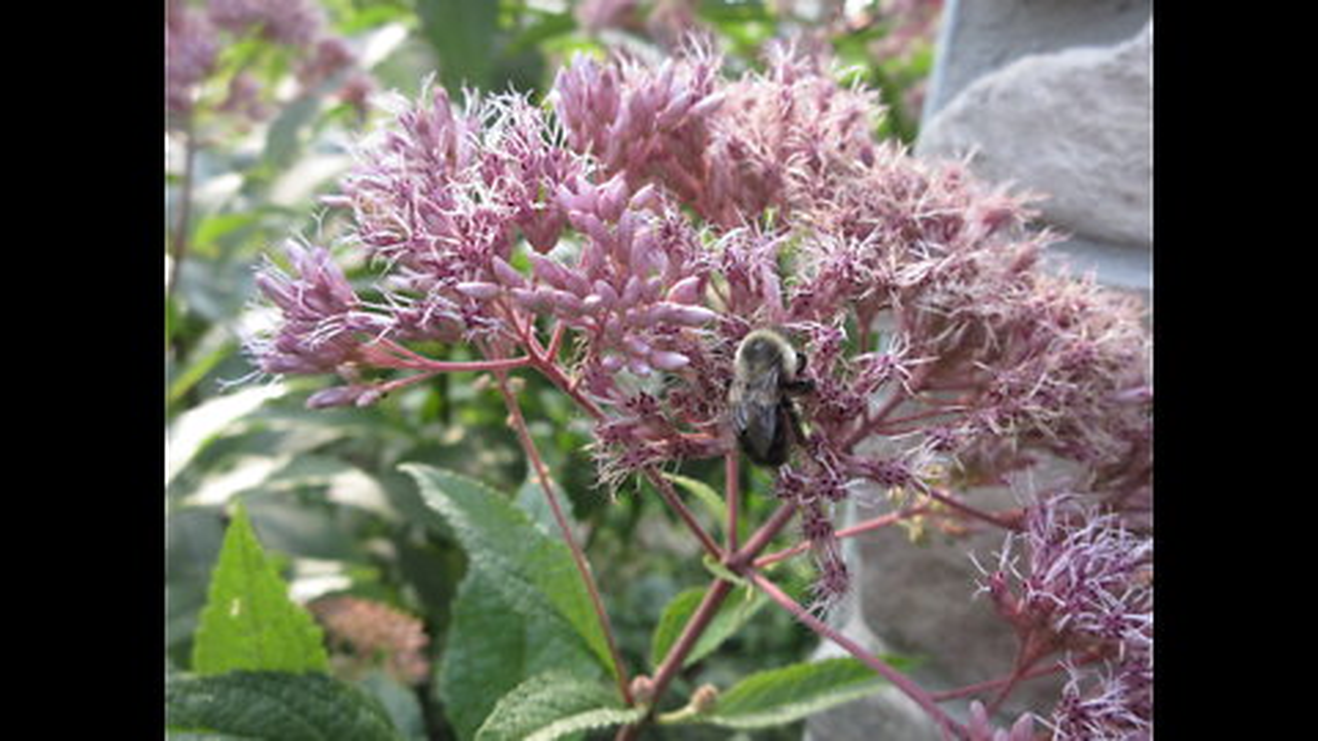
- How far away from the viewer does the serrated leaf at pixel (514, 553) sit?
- 23.5 cm.
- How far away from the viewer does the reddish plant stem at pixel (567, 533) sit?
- 22.4 cm.
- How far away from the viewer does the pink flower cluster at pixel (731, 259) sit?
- 20.3 cm.
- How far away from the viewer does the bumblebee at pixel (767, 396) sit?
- 19.2 cm.
